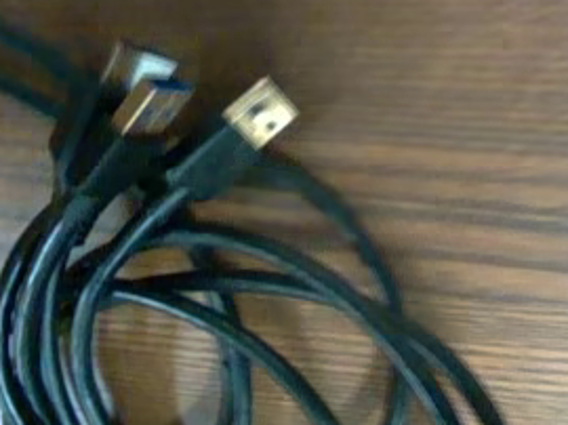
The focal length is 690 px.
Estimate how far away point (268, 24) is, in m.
0.168
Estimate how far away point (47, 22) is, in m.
0.180
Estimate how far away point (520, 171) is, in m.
0.163
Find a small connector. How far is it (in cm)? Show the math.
Pixel: (264, 110)
Edges: (245, 95), (277, 134)
Apparent size = √((277 − 245)² + (134 − 95)²) = 50 px
True size ≈ 1.1 cm
Distance from the camera = focal length × true size ÷ apparent size = 690 × 1.1 ÷ 50 = 15.2 cm
